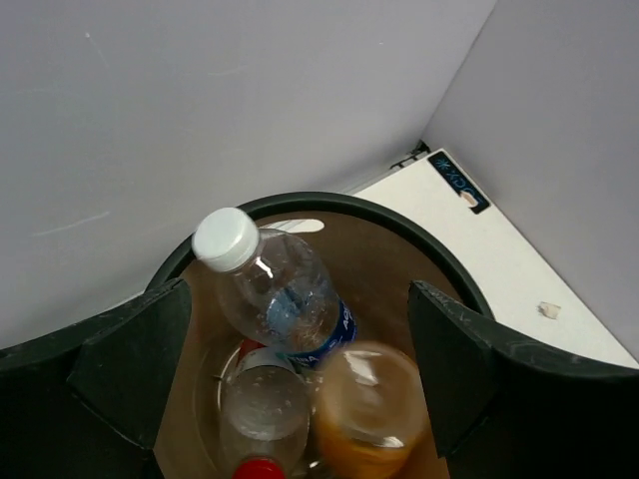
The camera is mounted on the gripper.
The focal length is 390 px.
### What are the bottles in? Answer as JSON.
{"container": "round brown bin with a dark rim"}

### Identify whichever of the surface at column 494, row 17 and the round brown cardboard bin at pixel column 329, row 202 lies farther from the camera.
The surface at column 494, row 17.

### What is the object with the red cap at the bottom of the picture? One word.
Bottle

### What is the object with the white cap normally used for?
It is normally used for holding a drink, such as water.

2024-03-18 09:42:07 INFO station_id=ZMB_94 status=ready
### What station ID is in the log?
The station ID in the log is ZMB_94.

